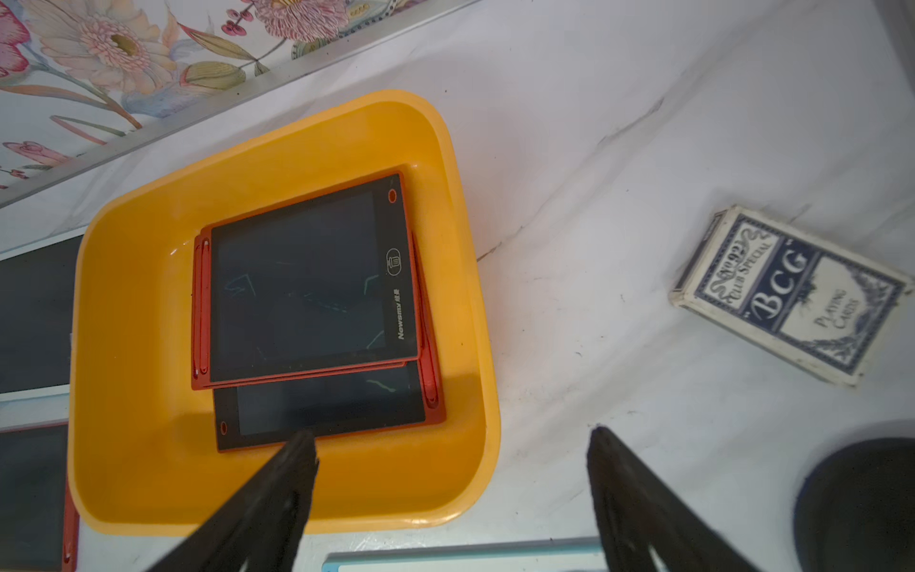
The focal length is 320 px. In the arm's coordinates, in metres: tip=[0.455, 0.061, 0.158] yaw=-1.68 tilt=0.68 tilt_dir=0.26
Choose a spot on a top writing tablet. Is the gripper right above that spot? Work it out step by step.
Top writing tablet: at (301, 282)
Where the gripper would land: (489, 403)
Gap right in the image: about -0.165 m
Gap up in the image: about 0.071 m
Image right, in the arm's axes = (cos(yaw), sin(yaw)) = (cos(-1.68), sin(-1.68)) = (-0.109, -0.994)
Image up, in the arm's axes = (-sin(yaw), cos(yaw)) = (0.994, -0.109)
Move = gap right * image right + gap up * image up = -0.165 * (-0.109, -0.994) + 0.071 * (0.994, -0.109) = (0.089, 0.156) m
New position = tip + move = (0.455, 0.061) + (0.089, 0.156) = (0.544, 0.217) m
Length of the move = sqrt(0.089^2 + 0.156^2) = 0.180 m
Lined up (within 0.02 m)? 0.180 >= 0.02, so no
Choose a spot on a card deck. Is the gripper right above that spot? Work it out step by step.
Card deck: at (792, 297)
Where the gripper would land: (489, 403)
Gap right in the image: about 0.166 m
Gap up in the image: about 0.054 m
Image right, in the arm's axes = (cos(yaw), sin(yaw)) = (cos(-1.68), sin(-1.68)) = (-0.109, -0.994)
Image up, in the arm's axes = (-sin(yaw), cos(yaw)) = (0.994, -0.109)
Move = gap right * image right + gap up * image up = 0.166 * (-0.109, -0.994) + 0.054 * (0.994, -0.109) = (0.036, -0.171) m
New position = tip + move = (0.455, 0.061) + (0.036, -0.171) = (0.491, -0.110) m
Length of the move = sqrt(0.036^2 + (-0.171)^2) = 0.175 m
Lined up (within 0.02 m)? 0.175 >= 0.02, so no
